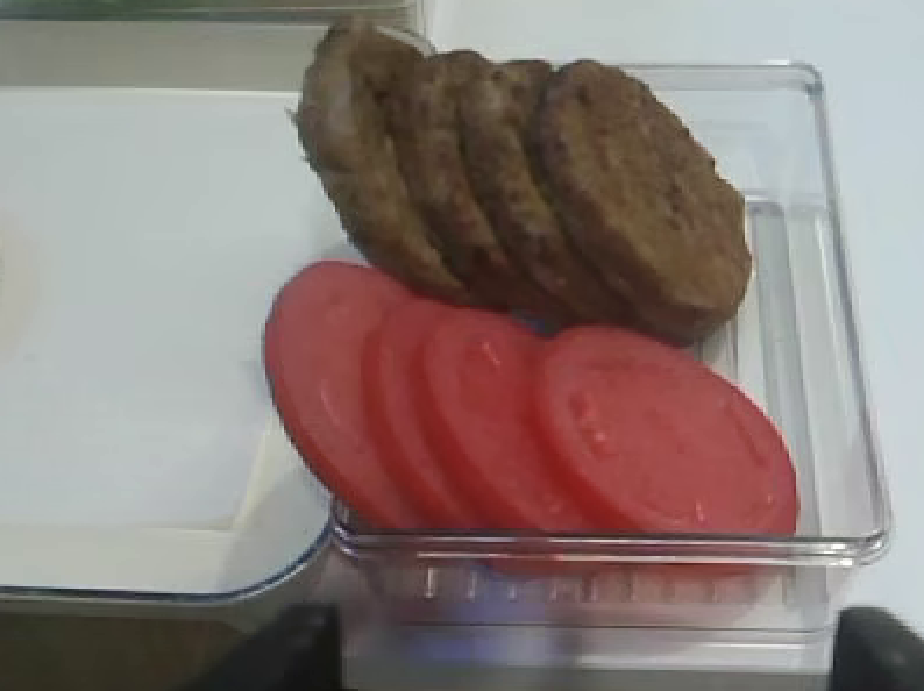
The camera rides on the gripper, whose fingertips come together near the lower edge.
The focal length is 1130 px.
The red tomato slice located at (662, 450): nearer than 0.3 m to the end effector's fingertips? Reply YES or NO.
YES
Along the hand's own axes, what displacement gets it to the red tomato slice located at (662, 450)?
right: 0.021 m, down: 0.043 m, forward: 0.179 m
